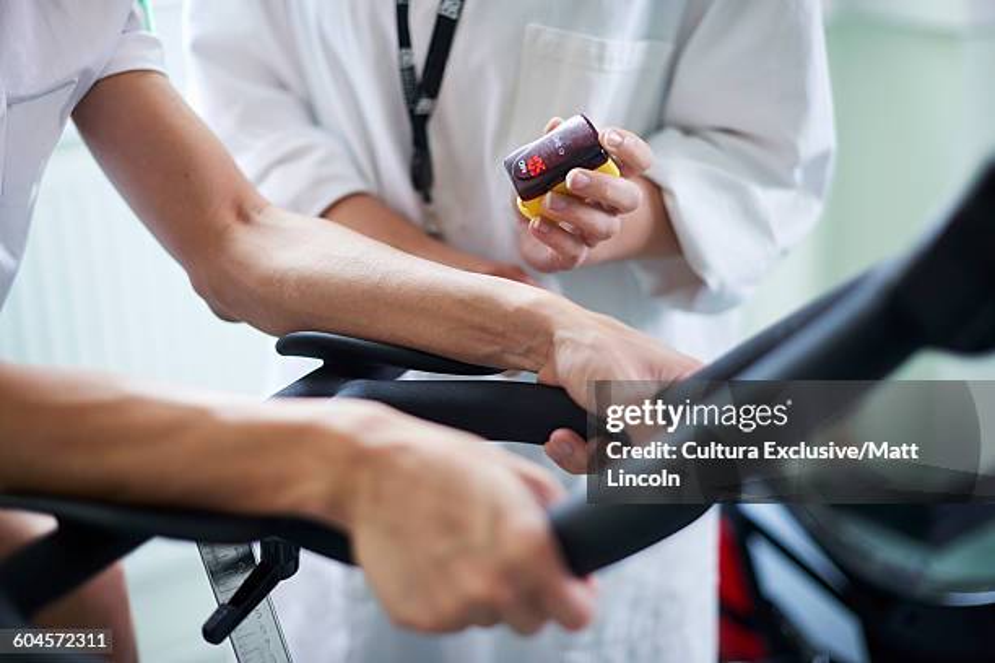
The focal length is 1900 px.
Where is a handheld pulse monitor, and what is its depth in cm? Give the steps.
Position in the image: (555, 163)
Edges: (516, 189), (597, 135)
Apparent size = sqrt((597 - 516)**2 + (189 - 135)**2) = 97 px
Real size ~ 6.4 cm
Depth = focal length * real size / apparent size = 1900 * 6.4 / 97 = 125.4 cm
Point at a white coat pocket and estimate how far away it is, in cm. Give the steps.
Position in the image: (589, 82)
Edges: (517, 85), (669, 77)
Apparent size = sqrt((669 - 517)**2 + (85 - 77)**2) = 152 px
Real size ~ 11.2 cm
Depth = focal length * real size / apparent size = 1900 * 11.2 / 152 = 140.0 cm
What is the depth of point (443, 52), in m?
1.410
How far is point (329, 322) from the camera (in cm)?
127.1
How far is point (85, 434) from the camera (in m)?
1.014
